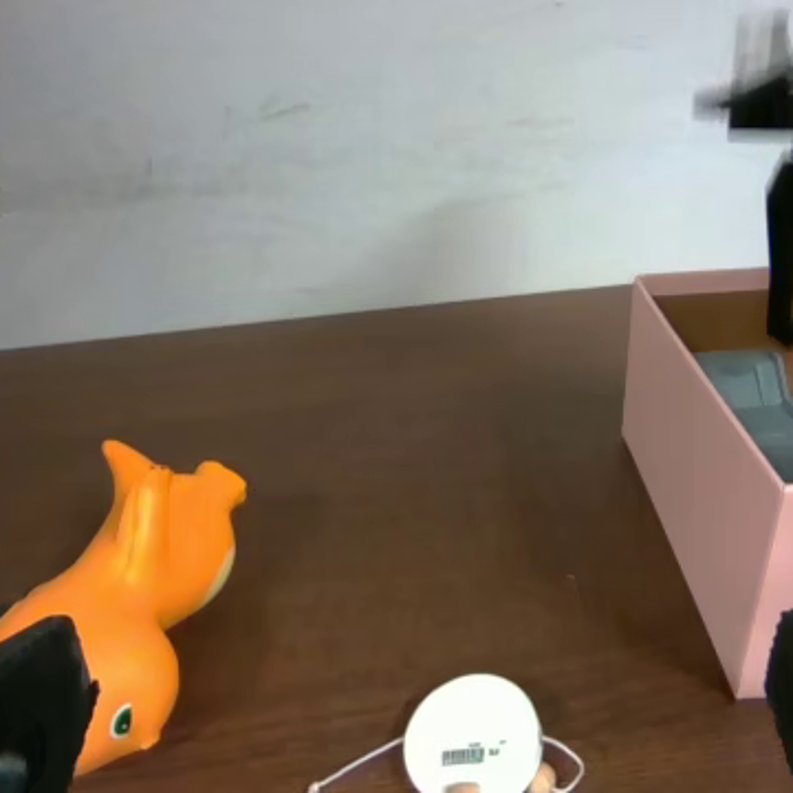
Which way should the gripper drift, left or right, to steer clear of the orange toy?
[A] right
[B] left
A
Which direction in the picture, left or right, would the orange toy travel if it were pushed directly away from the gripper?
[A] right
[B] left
B
